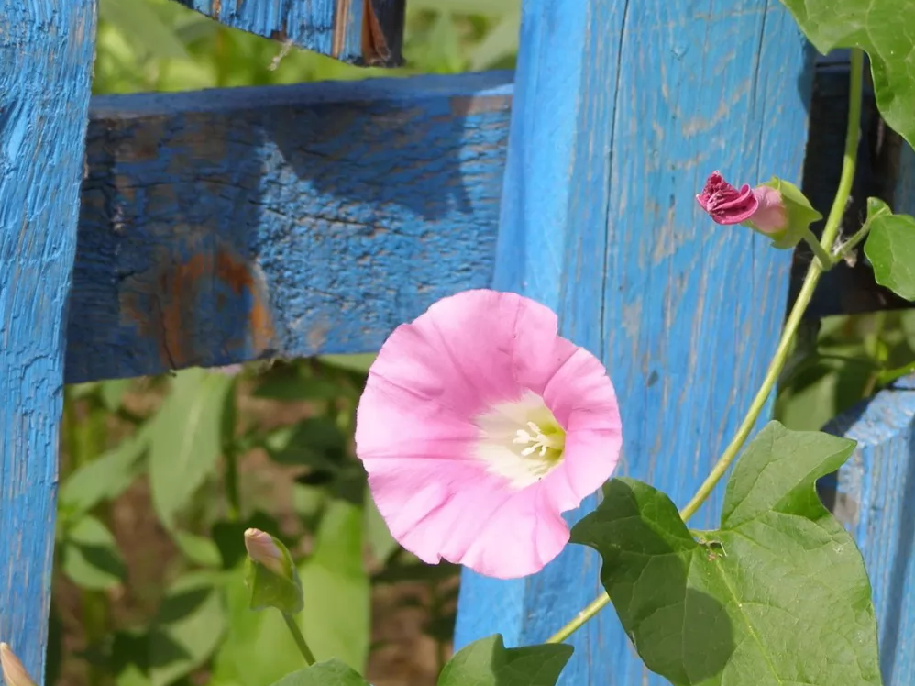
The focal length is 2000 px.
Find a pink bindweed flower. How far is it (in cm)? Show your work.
Pixel: (485, 431)
Edge pixels: (480, 572), (490, 290)
Size in the image = sqrt((490 - 480)^2 + (572 - 290)^2) = 282 px
Real size: about 5.3 cm
Depth = focal length * real size / size in the image = 2000 * 5.3 / 282 = 37.6 cm
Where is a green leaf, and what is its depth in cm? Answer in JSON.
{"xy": [764, 636], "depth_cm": 38.5}
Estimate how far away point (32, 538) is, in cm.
41.9
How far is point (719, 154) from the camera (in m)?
0.443
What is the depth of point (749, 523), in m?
0.396
